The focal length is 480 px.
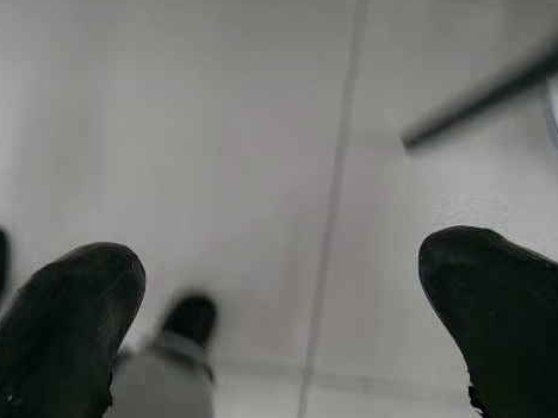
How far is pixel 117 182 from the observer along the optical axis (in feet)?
2.014

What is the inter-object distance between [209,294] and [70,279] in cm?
55.4

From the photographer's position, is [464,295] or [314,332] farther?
[314,332]

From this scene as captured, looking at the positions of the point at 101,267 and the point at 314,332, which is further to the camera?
the point at 314,332

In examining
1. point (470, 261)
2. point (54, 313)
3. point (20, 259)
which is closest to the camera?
point (54, 313)

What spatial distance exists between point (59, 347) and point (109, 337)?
0.018 m

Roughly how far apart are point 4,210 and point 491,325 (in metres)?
0.642

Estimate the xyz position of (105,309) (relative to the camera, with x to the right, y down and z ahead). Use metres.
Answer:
(-0.029, 0.017, 0.079)

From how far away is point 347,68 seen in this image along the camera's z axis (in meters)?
0.676

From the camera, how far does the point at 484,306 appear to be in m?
0.084

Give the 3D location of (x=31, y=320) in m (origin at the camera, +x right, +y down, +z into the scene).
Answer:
(-0.034, 0.015, 0.064)

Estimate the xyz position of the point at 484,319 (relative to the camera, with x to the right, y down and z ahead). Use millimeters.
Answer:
(34, 18, 84)

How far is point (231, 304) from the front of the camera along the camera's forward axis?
0.621 m

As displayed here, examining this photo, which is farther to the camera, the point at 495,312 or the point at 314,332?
the point at 314,332

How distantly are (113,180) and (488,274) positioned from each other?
1.930 ft

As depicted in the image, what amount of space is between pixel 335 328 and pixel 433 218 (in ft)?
0.646

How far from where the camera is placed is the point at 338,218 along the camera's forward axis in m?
0.650

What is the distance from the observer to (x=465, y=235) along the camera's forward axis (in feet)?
0.314

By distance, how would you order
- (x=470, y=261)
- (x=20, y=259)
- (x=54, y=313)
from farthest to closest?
(x=20, y=259)
(x=470, y=261)
(x=54, y=313)

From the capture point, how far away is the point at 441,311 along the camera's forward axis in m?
0.099

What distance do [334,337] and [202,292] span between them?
18.2 cm

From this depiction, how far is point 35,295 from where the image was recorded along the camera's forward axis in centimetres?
7.0

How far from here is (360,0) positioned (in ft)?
2.305
